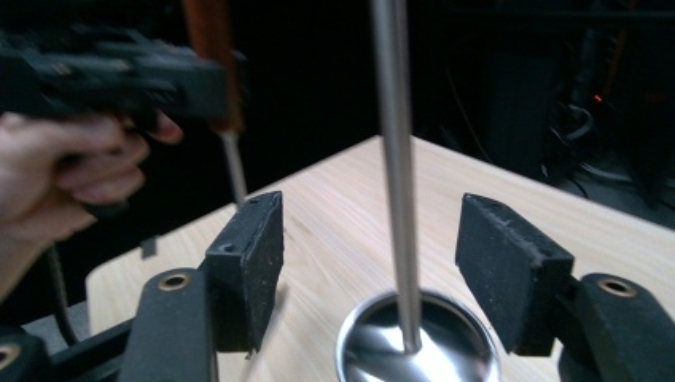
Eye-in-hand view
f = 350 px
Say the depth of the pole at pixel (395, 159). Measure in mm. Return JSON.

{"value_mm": 205}

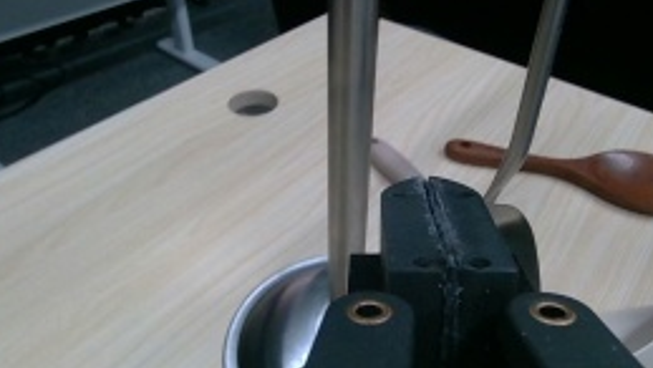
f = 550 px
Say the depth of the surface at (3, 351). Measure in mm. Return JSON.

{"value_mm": 350}

